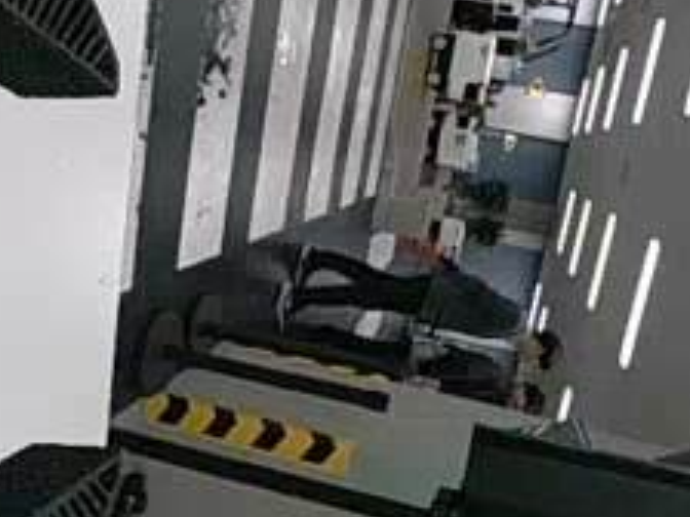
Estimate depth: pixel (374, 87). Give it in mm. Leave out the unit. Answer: 5386
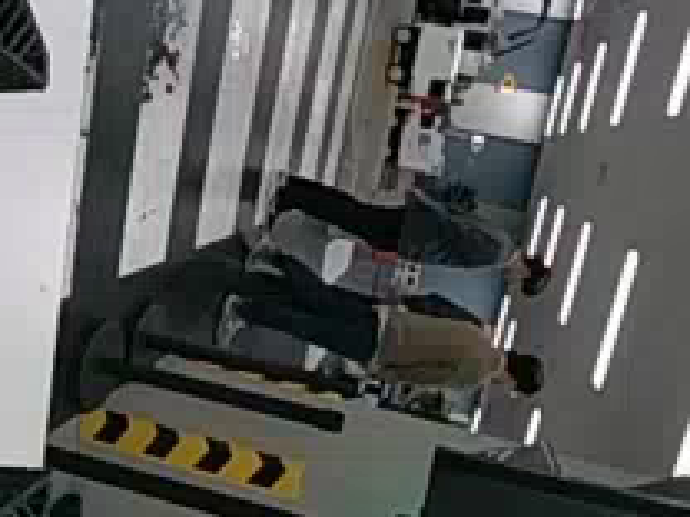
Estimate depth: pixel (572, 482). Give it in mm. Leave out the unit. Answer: 1589
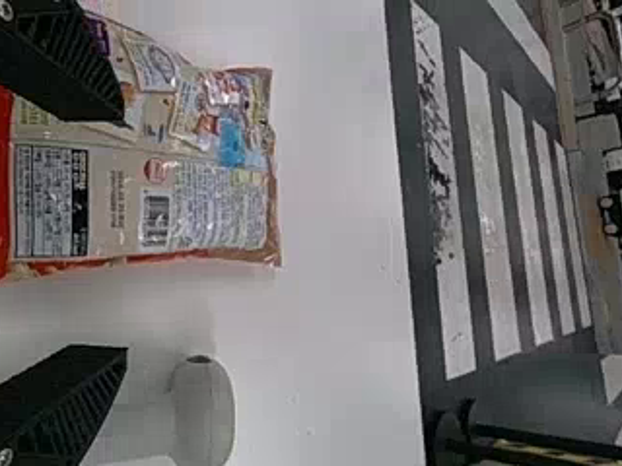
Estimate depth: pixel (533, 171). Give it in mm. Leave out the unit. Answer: 4289
